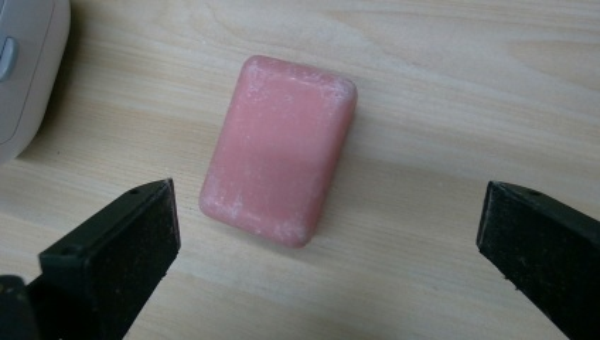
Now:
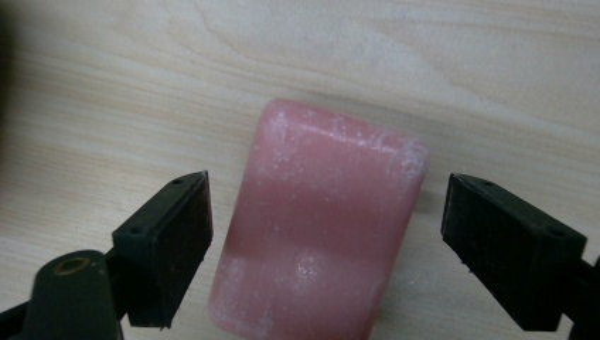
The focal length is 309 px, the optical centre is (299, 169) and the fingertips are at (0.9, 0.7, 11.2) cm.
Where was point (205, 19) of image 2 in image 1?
[215, 14]
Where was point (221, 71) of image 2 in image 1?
[223, 49]
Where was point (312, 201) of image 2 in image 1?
[272, 117]
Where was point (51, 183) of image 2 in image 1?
[99, 130]
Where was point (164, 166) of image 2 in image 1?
[179, 116]
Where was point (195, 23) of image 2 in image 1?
[208, 17]
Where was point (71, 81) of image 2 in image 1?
[119, 58]
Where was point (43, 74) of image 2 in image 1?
[100, 53]
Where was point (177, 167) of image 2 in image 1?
[188, 117]
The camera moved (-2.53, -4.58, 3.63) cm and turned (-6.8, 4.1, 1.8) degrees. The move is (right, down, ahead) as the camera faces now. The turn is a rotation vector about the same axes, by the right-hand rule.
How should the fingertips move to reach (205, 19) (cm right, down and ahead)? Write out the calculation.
In image 1: (215, 14)
Lens distortion: small
With the camera's turn undone = (215, 14) rotated by (6.8, -4.1, -1.8) degrees = (178, -36)
Shift in y = -36 - 19 = -55 px
Pixels from centre = -36 - 169 = -205 px
Depth = (focal length · move down - pixels from centre · move ahead) / shift = (309 · (-4.58) - (-205) · 3.63) / (-55) = (-1415.22 - (-744.15)) / (-55) = -671.07 / (-55) = 12.2 cm
Right of the camera = (x - centre x) · depth / focal length = (205 - 299) · 12.2 / 309 = -3.7 cm
Down from the camera = (y - centre y) · depth / focal length = (19 - 169) · 12.2 / 309 = -5.9 cm
Offset = (right, down, depth) - fingertips = (-3.7, -5.9, 12.2) - (0.9, 0.7, 11.2) = (-4.6, -6.6, 1.0) cm
Is that point where the fingertips would close? no
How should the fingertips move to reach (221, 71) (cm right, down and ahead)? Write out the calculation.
In image 1: (223, 49)
Lens distortion: small
With the camera's turn undone = (223, 49) rotated by (6.8, -4.1, -1.8) degrees = (189, 4)
Shift in y = 4 - 71 = -67 px
Pixels from centre = 4 - 169 = -165 px
Depth = (focal length · move down - pixels from centre · move ahead) / shift = (309 · (-4.58) - (-165) · 3.63) / (-67) = (-1415.22 - (-598.95)) / (-67) = -816.27 / (-67) = 12.2 cm
Right of the camera = (x - centre x) · depth / focal length = (221 - 299) · 12.2 / 309 = -3.1 cm
Down from the camera = (y - centre y) · depth / focal length = (71 - 169) · 12.2 / 309 = -3.9 cm
Offset = (right, down, depth) - fingertips = (-3.1, -3.9, 12.2) - (0.9, 0.7, 11.2) = (-4.0, -4.6, 1.0) cm
Is that point where the fingertips would close? no
